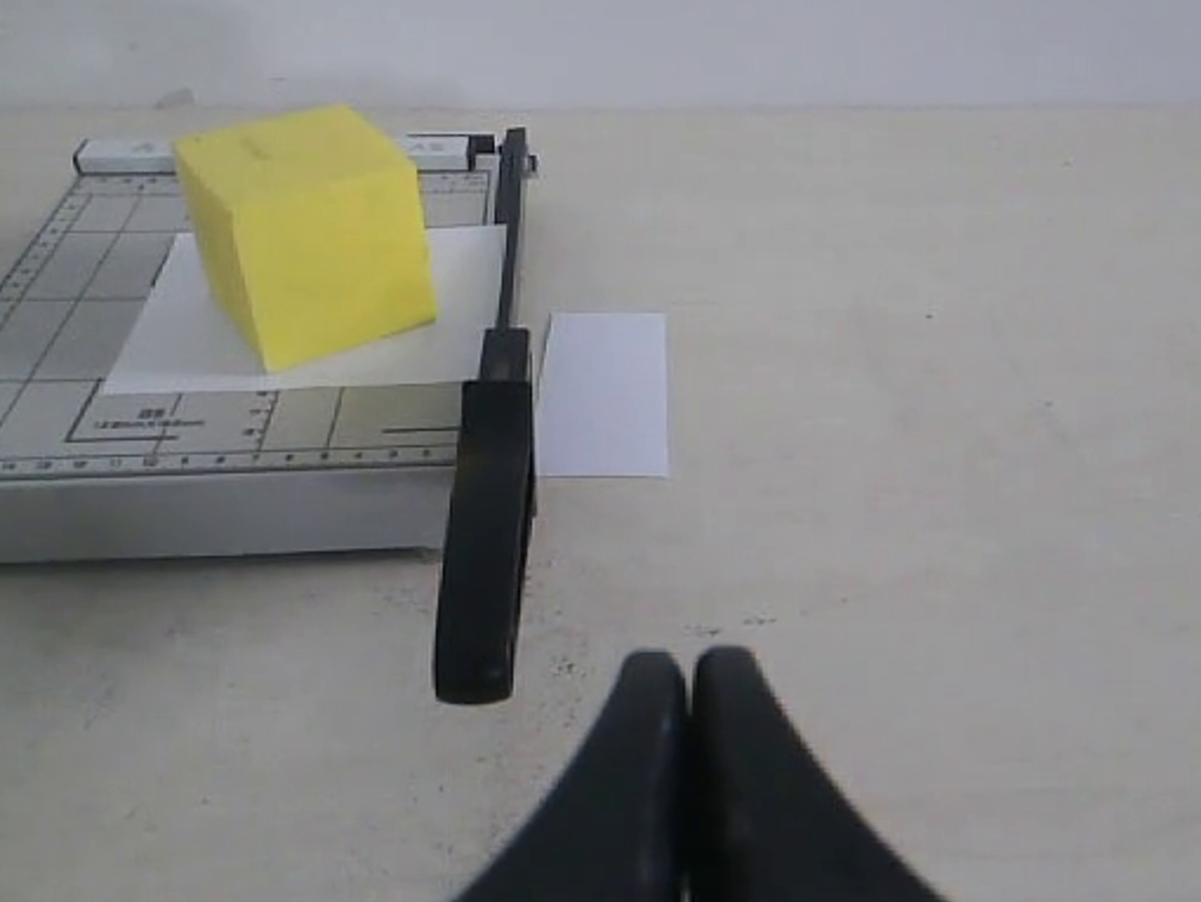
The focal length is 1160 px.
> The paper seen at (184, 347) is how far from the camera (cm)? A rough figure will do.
40 cm
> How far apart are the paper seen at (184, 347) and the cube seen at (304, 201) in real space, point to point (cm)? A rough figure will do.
8 cm
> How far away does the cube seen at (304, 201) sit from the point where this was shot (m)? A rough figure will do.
0.36 m
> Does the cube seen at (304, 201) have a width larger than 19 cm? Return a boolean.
false
